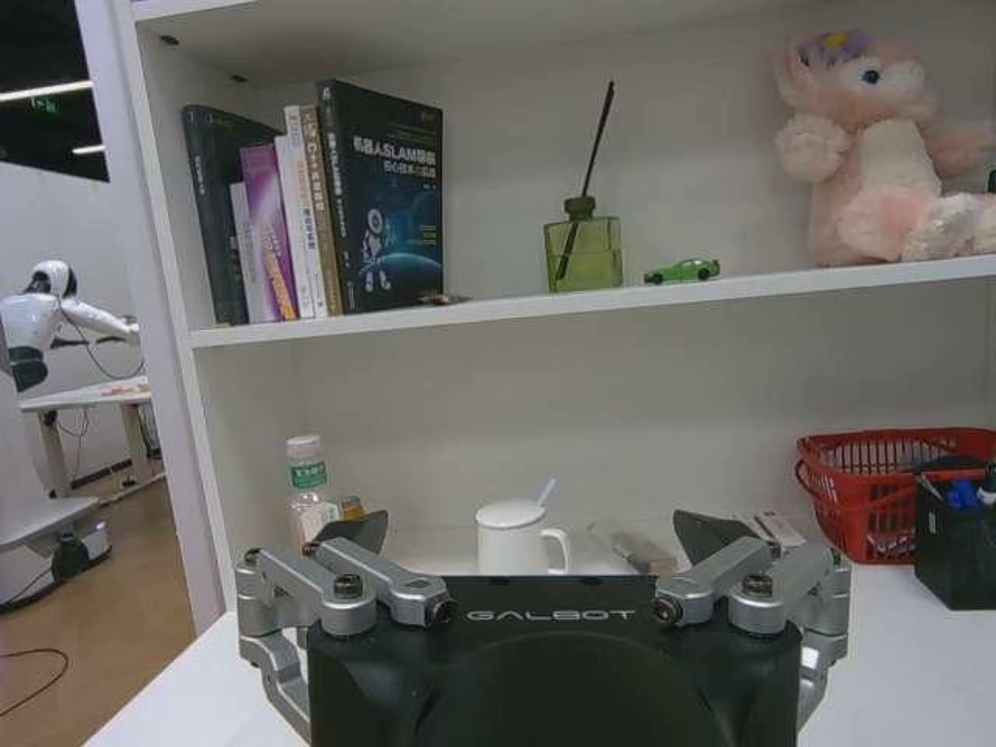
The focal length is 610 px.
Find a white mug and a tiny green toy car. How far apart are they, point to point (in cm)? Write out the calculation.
White mug: at (514, 537), depth ≈ 27.0 cm
Tiny green toy car: at (683, 273), depth ≈ 26.5 cm
Difference across the image ≈ 13.7 cm
Depth difference = 27.0 - 26.5 = 0.5 cm
Distance = √(difference across the image² + depth difference²) = √(13.7² + 0.5²) = 13.7 cm
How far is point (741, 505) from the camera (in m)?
0.346
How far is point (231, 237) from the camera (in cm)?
29.2
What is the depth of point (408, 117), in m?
0.302
